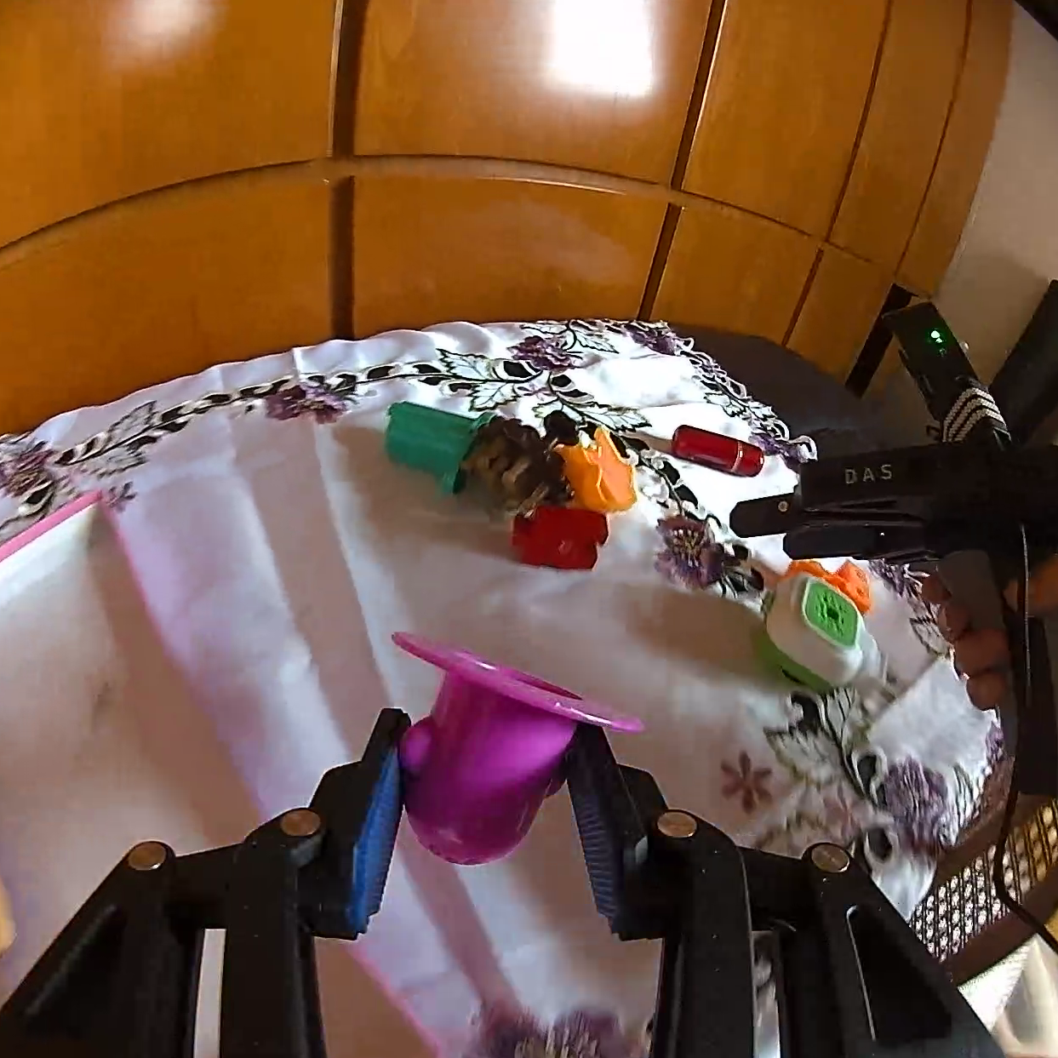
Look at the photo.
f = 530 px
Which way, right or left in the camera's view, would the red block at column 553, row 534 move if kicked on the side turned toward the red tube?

left

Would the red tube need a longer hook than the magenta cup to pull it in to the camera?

yes

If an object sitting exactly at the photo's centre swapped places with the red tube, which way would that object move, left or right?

right

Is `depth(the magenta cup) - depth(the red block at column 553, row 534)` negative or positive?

negative

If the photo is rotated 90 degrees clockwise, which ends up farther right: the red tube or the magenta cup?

the red tube

